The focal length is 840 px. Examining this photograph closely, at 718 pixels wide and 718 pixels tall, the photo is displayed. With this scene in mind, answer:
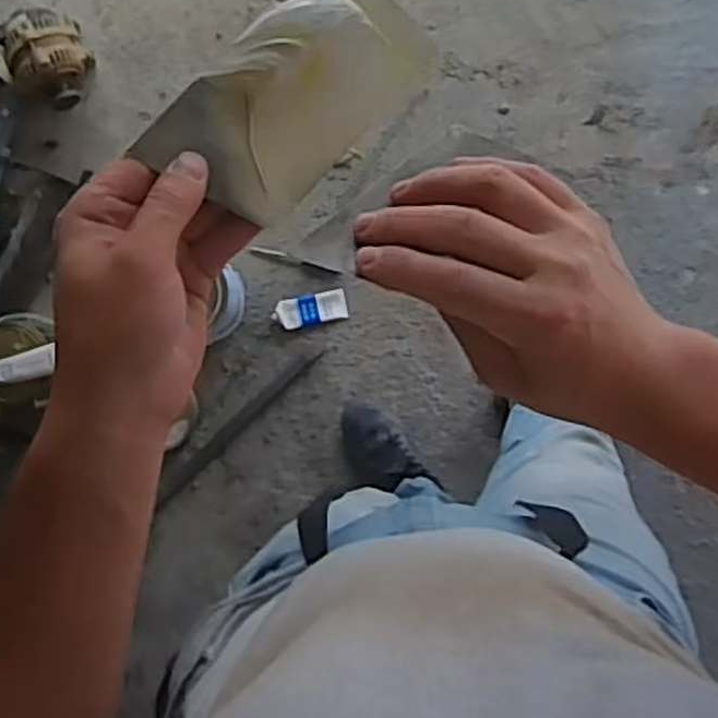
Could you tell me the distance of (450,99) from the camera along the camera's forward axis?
5.098ft

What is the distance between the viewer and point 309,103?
37.8cm

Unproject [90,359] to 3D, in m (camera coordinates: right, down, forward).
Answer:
(-0.114, 0.000, 0.342)

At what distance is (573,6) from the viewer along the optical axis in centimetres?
155.1

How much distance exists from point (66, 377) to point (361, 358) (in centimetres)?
126.6

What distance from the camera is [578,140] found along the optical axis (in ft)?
5.014

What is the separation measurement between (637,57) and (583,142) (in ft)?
0.622

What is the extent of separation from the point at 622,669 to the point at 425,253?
19.2cm

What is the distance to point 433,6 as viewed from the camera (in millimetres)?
1558

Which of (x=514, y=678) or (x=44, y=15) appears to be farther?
(x=44, y=15)

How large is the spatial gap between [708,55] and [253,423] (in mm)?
1067

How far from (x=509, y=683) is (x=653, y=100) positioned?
4.613 feet

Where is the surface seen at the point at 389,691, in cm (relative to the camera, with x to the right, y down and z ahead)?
(1.0, 13.5, 36.3)

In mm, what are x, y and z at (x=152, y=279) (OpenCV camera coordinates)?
(-88, -34, 343)

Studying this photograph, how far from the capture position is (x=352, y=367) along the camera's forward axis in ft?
5.262

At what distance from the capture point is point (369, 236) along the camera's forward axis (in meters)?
0.390

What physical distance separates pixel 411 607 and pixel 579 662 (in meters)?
0.079

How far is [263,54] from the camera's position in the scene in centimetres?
36.6

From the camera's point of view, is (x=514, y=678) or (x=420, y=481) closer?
(x=514, y=678)

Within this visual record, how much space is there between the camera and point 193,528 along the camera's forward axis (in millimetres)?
1570
